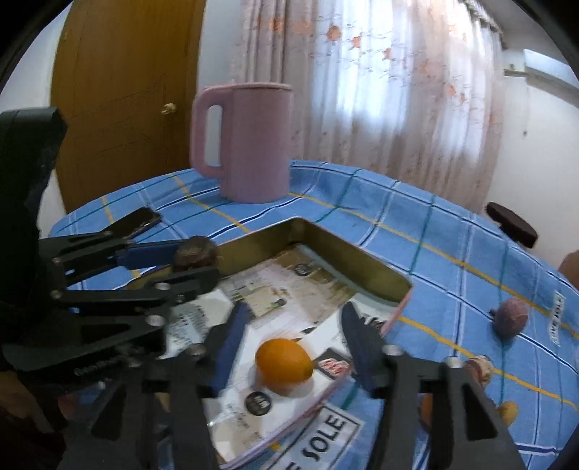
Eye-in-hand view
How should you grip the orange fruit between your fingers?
Gently, without squeezing it

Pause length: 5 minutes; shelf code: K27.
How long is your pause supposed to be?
The pause is supposed to be 5 minutes long.

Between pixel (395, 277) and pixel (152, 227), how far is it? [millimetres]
334 mm

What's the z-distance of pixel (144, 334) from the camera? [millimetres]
66 mm

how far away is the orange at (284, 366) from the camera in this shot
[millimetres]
116 mm

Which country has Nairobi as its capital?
Kenya

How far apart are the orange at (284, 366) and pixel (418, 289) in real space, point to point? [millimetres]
188 mm

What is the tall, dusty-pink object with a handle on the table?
A pitcher

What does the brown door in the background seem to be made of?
It seems to be made of wood.

